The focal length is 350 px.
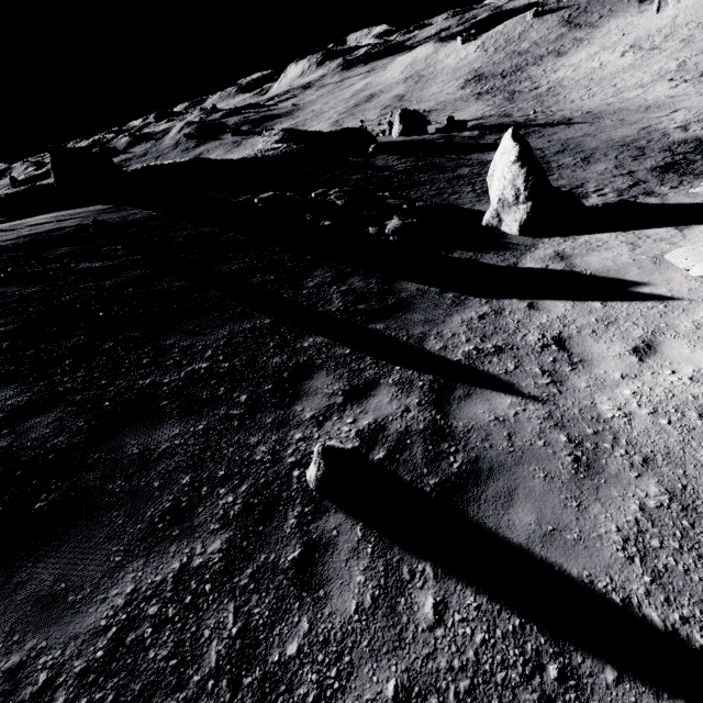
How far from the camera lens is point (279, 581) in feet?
9.76

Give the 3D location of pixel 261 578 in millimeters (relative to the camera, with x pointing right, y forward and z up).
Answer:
(-764, 2998, -1935)

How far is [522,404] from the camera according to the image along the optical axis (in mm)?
4520

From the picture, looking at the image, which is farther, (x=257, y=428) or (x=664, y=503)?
(x=257, y=428)

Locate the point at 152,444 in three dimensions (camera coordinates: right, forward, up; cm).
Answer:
(-235, 415, -110)

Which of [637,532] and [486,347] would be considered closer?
[637,532]

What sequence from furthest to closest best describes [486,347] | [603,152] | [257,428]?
[603,152]
[486,347]
[257,428]

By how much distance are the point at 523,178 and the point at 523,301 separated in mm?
5225

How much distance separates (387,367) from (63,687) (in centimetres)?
446

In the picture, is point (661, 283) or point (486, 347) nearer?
point (486, 347)

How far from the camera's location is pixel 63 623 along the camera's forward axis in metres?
2.72

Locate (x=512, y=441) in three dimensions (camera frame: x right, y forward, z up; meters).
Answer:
(1.85, 4.04, -1.03)

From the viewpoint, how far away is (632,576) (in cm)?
283

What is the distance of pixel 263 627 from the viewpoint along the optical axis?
8.89ft

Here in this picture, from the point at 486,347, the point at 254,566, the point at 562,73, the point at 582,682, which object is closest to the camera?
the point at 582,682

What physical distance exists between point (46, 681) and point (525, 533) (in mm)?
3814

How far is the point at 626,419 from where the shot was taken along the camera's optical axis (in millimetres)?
4137

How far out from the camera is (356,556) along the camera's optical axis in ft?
10.2

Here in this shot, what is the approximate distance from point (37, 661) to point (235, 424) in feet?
8.06

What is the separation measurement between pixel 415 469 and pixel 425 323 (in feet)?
11.0

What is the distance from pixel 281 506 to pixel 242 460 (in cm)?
78

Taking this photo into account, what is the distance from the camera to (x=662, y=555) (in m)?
2.94

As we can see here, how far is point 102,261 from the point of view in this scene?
8562 mm
